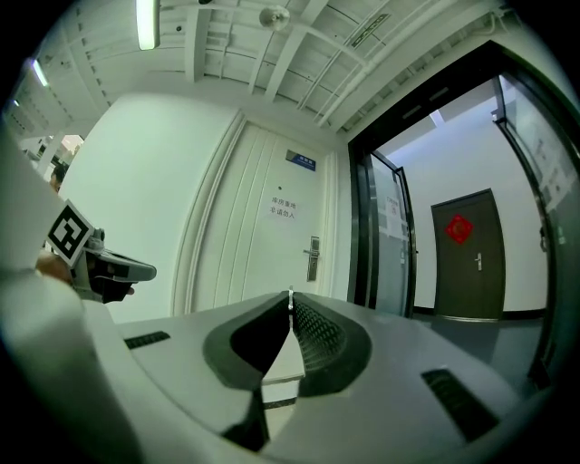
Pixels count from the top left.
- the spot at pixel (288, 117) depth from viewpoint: 47 inches
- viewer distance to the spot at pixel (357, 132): 54 inches
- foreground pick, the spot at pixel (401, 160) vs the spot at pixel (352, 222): The spot at pixel (352, 222)
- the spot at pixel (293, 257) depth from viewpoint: 38 inches
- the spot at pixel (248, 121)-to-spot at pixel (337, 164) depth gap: 10 inches
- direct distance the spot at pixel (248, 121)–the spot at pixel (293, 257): 48 inches
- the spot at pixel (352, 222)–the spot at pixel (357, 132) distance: 45 inches
